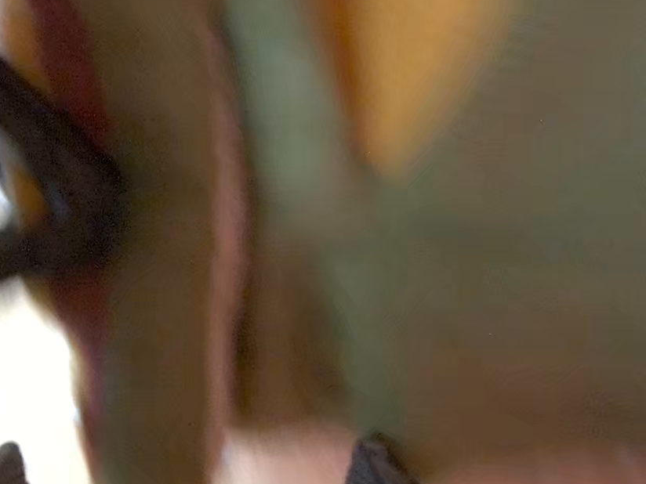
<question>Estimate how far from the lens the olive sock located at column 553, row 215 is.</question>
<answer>4.3 in</answer>
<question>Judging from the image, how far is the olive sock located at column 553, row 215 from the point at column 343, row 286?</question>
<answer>1.6 in</answer>
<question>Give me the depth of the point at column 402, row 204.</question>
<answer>4.3 in</answer>
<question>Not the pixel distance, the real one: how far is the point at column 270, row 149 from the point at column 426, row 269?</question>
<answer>1.5 in</answer>
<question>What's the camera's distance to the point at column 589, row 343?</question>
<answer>4.6 in</answer>
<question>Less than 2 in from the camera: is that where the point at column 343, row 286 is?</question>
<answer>no</answer>
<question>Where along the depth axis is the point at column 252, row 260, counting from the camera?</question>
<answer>4.5 in</answer>
